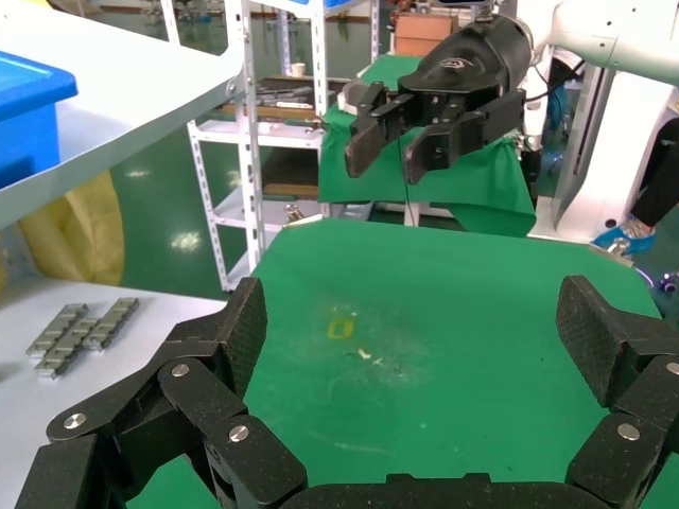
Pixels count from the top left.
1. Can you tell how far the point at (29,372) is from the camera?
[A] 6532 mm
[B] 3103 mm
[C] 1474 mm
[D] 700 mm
D
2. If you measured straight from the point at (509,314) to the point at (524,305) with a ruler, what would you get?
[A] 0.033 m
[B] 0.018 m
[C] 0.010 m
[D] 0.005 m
A
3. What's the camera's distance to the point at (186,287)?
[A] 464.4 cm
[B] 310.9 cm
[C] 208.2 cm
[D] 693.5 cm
C
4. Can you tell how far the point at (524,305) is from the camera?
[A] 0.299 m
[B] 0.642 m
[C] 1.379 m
B
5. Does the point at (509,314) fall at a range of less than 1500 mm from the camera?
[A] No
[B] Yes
B
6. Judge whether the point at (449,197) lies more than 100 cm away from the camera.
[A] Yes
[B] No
A
